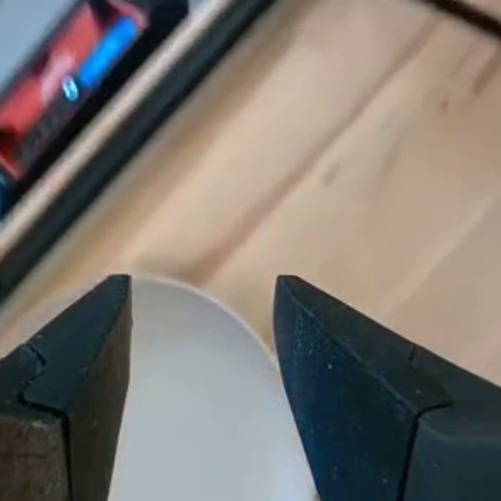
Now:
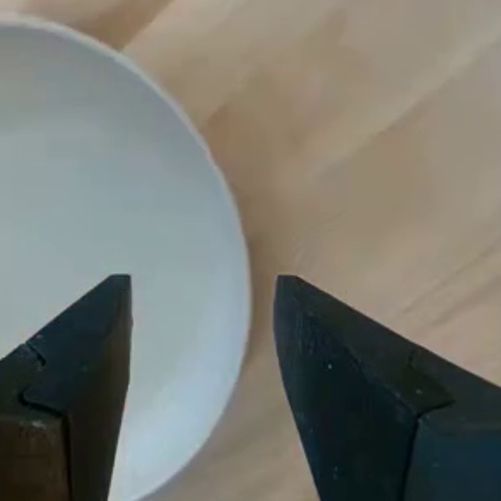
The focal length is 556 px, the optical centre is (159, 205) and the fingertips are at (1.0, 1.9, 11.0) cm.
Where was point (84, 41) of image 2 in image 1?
[178, 285]
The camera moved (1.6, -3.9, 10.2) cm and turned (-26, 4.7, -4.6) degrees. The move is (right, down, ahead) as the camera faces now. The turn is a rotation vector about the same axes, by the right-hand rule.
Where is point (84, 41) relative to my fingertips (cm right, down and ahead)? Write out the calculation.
Same point in image 1: (178, 285)
Lens distortion: small
With the camera's turn undone = (178, 285) rotated by (26, -4.7, 4.6) degrees = (135, 26)
Parallax in x = 135 - 84 = 51 px
Pixels from centre = 135 - 159 = -24 px
Depth = (focal length * move right - pixels from centre * move ahead) / parallax = (556 * 1.6 - (-24) * 10.2) / 51 = (889.6 - (-244.8)) / 51 = 1134.4 / 51 = 22.2 cm
Right of the camera = (x - centre x) * depth / focal length = (84 - 159) * 22.2 / 556 = -3.0 cm
Down from the camera = (y - centre y) * depth / focal length = (41 - 205) * 22.2 / 556 = -6.5 cm
Offset = (right, down, depth) - fingertips = (-3.0, -6.5, 22.2) - (1.0, 1.9, 11.0) = (-4.0, -8.4, 11.2) cm
Between the fingers? no
